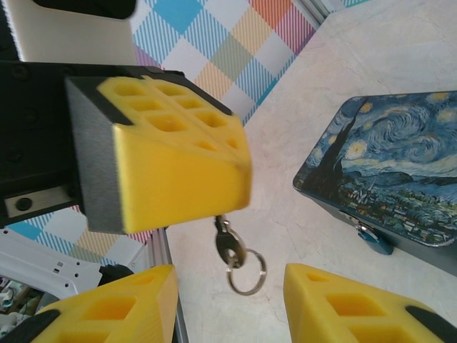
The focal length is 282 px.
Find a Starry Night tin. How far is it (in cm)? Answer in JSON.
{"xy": [389, 172], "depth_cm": 23.3}
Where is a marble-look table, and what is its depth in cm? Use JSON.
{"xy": [371, 58], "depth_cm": 46.9}
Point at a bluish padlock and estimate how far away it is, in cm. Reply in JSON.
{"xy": [375, 239], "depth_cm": 26.4}
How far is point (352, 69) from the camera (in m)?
0.493
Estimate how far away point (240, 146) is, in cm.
8.9
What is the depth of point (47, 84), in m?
0.105
